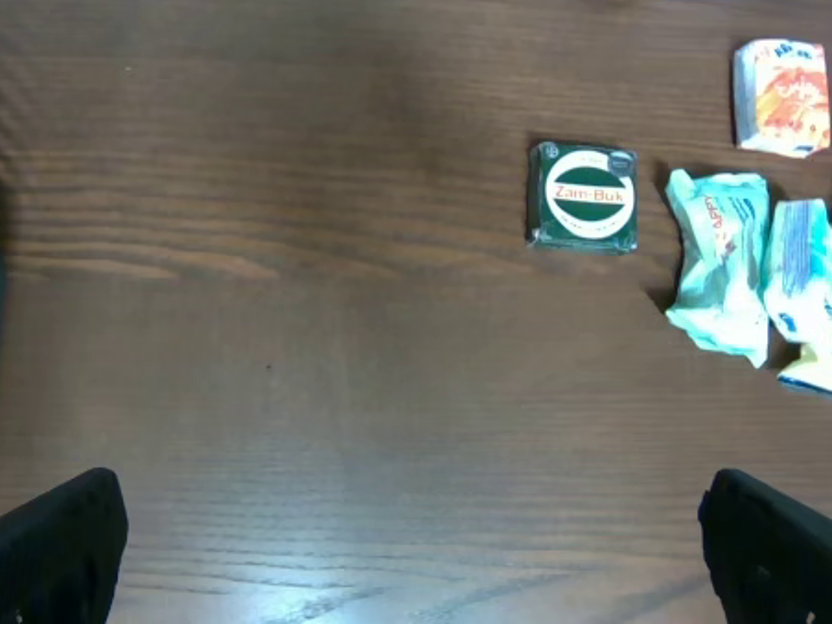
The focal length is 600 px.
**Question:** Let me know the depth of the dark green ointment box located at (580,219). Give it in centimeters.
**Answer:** 36.5 centimeters

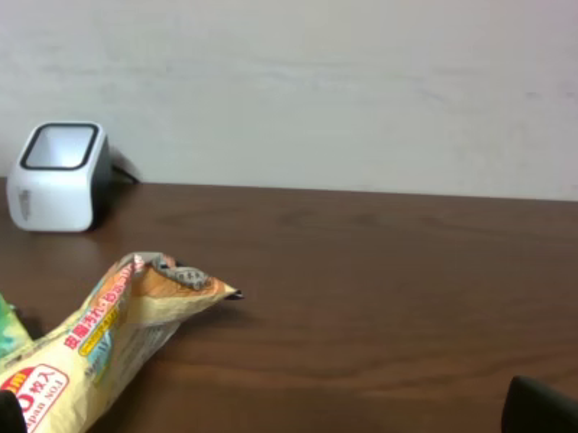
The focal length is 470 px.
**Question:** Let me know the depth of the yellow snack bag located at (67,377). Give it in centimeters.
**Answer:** 23.3 centimeters

